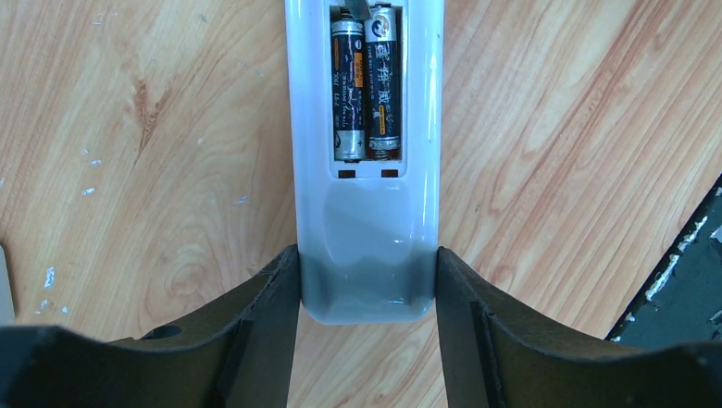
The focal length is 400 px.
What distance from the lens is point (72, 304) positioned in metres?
0.15

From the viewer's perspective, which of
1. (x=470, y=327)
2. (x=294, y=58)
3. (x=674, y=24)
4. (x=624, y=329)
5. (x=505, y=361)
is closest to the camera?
(x=505, y=361)

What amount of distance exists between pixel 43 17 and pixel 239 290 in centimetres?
11.5

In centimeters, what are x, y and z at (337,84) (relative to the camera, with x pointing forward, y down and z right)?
(12.2, -3.6, -0.7)

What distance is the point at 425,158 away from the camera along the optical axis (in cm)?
12.6

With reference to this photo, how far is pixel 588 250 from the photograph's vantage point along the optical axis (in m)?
0.16

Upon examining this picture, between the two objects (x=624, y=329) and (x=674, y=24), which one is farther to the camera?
(x=624, y=329)

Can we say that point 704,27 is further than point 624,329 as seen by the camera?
No

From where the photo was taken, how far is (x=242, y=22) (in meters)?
0.14

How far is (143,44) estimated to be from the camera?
0.447ft

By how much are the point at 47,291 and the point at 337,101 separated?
0.434 ft

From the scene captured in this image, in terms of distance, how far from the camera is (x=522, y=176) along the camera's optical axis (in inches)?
5.93

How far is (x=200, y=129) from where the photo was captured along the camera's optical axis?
0.14m

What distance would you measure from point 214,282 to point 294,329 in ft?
0.14

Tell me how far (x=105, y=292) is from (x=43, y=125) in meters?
0.06

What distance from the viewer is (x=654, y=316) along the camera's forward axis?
16.4cm

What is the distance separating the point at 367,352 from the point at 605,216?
0.11 m

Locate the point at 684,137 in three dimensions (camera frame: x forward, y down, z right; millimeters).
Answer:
(150, -26, 125)

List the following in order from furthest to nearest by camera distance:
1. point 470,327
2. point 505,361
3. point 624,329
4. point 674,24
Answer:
point 624,329
point 674,24
point 470,327
point 505,361

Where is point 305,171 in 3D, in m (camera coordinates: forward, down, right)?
(0.126, -0.010, -0.017)

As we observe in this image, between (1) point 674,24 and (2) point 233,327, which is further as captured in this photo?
(1) point 674,24

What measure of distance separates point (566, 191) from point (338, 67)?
99 mm

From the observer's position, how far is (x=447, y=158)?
0.15 m
